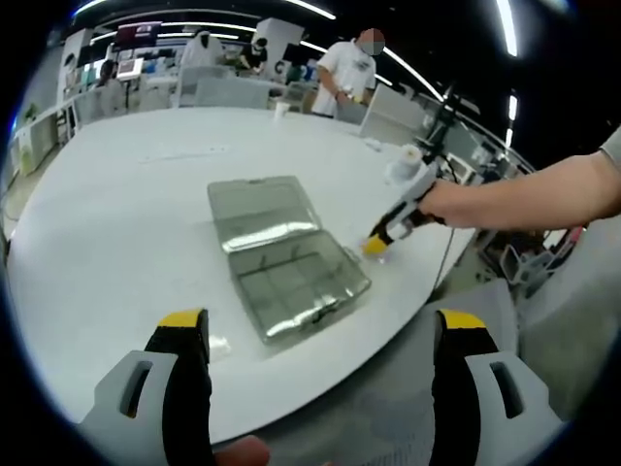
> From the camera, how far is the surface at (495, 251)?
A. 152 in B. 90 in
B
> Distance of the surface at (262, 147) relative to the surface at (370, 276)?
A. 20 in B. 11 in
A
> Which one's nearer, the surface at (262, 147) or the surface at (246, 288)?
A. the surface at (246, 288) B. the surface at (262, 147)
A
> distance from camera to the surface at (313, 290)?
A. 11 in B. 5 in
A
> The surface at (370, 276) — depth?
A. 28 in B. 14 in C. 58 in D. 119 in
B
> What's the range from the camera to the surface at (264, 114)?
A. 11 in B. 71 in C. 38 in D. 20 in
C
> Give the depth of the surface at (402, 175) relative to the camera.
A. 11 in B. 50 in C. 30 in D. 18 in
A
